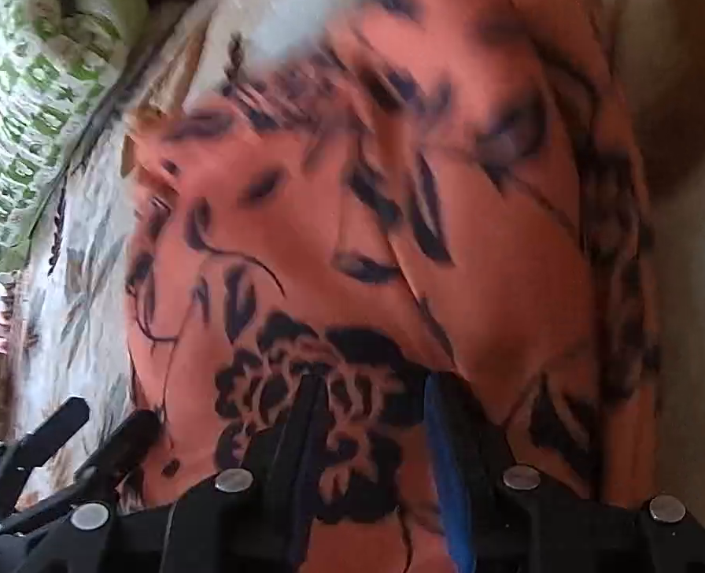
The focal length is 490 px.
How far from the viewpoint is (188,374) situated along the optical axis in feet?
0.62

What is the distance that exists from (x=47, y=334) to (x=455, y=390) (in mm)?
590

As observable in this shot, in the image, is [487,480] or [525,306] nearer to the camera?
[487,480]

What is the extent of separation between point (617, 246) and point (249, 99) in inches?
6.28

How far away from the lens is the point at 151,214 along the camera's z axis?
23.6cm

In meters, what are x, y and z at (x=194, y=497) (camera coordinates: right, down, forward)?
(-0.027, 0.036, 0.075)

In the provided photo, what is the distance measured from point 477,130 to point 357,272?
0.05 metres

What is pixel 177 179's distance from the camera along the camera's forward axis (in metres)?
0.23

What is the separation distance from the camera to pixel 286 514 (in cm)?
7.7

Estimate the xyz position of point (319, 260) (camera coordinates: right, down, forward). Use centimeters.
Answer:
(-1.1, -0.8, 15.4)

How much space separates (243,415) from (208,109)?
14.4cm

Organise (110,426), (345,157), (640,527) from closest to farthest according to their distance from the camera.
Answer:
(640,527)
(345,157)
(110,426)

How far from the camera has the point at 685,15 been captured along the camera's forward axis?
122 millimetres

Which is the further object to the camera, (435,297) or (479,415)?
(435,297)

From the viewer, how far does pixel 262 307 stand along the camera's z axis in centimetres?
16.5

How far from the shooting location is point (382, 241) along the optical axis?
13.8 cm

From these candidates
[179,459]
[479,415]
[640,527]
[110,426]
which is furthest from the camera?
[110,426]

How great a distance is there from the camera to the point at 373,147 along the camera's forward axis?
0.14 m

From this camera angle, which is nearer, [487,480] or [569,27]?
[487,480]

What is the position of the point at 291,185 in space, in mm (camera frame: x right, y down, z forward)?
(-22, -36, 170)

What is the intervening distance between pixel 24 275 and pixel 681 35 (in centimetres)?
87.1

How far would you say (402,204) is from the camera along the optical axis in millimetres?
133

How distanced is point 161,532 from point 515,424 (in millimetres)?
81
